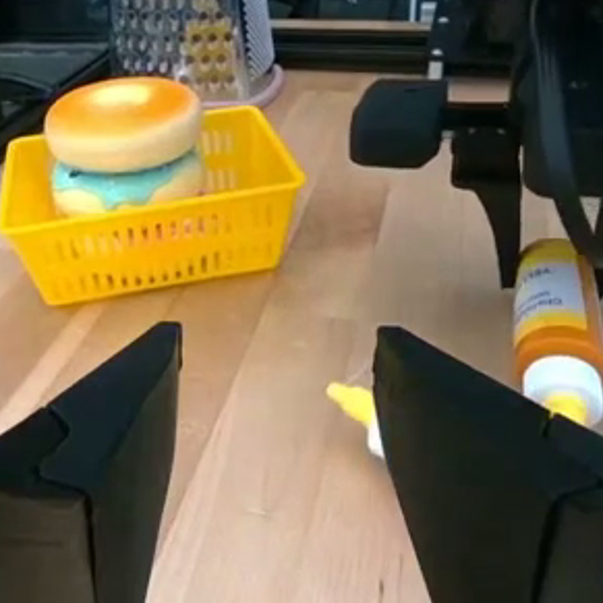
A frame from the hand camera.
For a two-finger grasp, how wide is the donut near (125, 123)? approx. 78 millimeters
